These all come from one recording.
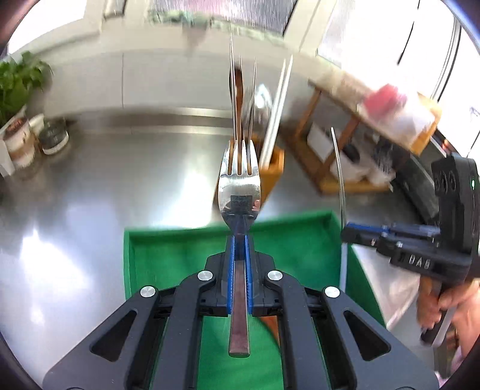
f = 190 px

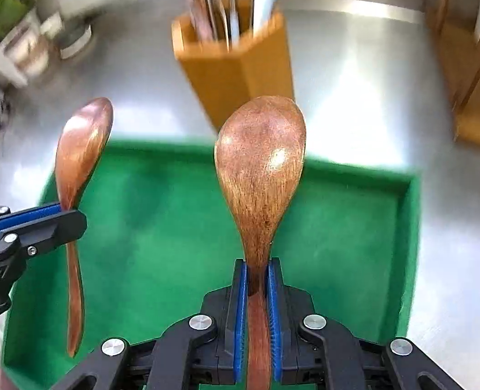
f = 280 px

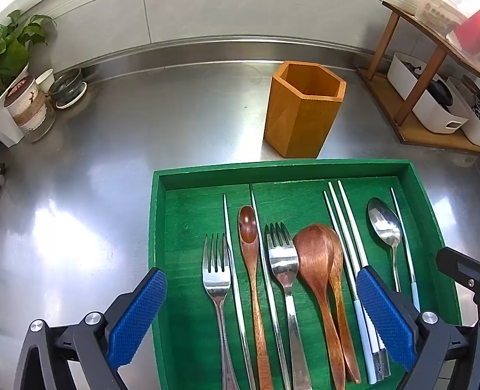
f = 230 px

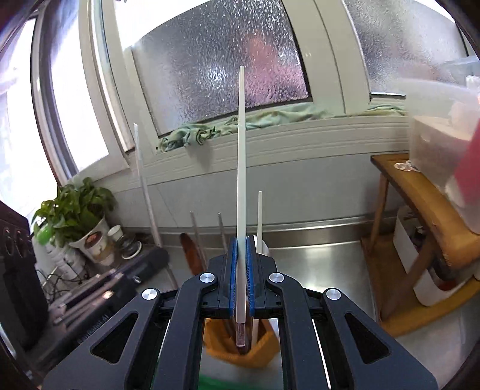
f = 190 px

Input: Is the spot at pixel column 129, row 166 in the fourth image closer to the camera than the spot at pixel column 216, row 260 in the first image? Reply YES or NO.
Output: NO.
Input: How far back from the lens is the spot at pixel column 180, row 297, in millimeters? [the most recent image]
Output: 67 mm.
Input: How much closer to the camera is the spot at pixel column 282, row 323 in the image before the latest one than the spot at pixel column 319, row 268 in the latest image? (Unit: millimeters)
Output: 124 mm.
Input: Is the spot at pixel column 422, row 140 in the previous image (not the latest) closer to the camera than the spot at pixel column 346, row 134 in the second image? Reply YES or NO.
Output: NO.
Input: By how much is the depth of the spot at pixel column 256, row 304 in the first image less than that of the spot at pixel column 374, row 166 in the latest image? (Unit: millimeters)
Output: 204 mm.
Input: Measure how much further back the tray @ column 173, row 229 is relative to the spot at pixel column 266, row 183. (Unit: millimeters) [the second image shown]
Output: 113 mm.
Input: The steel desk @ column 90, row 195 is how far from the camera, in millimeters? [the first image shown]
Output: 234 mm.
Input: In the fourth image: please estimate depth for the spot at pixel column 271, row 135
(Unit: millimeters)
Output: 289 mm.
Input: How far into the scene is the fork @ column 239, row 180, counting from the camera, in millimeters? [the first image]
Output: 129 mm.
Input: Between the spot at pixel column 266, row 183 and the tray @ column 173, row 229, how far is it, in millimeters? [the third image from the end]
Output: 134 mm.
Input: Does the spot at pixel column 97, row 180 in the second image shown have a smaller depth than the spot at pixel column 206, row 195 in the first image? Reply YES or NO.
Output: YES.
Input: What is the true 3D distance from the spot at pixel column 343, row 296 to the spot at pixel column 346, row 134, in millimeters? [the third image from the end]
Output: 140 mm.
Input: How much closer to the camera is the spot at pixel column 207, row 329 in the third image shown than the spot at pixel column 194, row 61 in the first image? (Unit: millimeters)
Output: 127 mm.
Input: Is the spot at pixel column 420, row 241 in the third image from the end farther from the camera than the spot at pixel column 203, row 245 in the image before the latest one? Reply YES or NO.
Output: NO.
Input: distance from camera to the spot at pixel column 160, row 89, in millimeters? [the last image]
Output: 320 mm.
